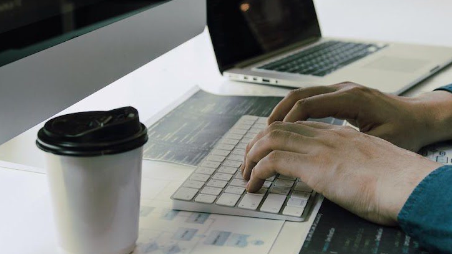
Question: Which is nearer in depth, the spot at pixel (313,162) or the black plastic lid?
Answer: The black plastic lid

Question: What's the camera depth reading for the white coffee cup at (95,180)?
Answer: 27.6 inches

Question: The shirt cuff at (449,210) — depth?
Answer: 29.3 inches

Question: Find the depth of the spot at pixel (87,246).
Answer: 28.9 inches

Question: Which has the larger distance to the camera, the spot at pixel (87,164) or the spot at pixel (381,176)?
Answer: The spot at pixel (381,176)

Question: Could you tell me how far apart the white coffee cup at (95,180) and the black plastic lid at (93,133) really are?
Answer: 1.4 inches

